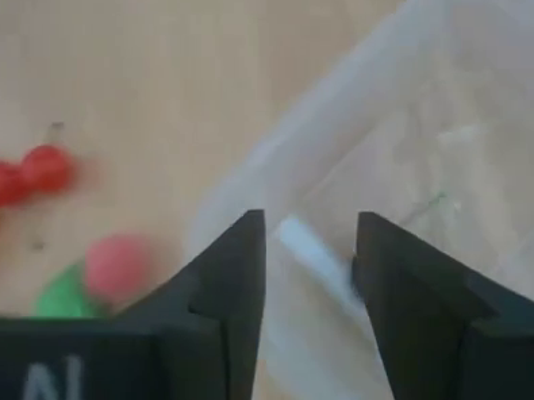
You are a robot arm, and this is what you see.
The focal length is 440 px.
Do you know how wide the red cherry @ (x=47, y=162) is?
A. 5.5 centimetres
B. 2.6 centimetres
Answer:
B. 2.6 centimetres
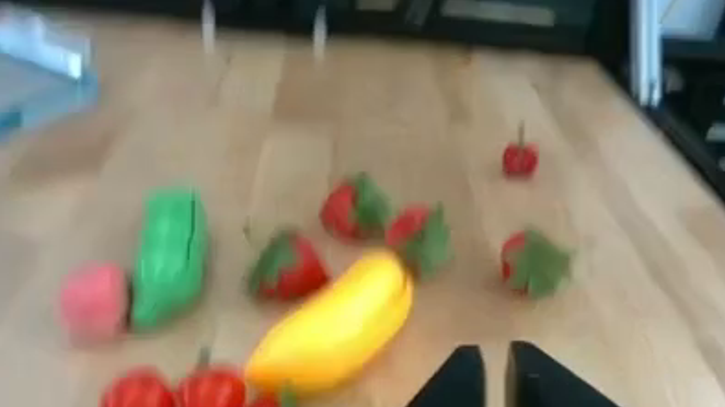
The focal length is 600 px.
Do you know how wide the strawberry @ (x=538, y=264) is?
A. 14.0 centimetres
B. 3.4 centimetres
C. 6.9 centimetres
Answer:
B. 3.4 centimetres
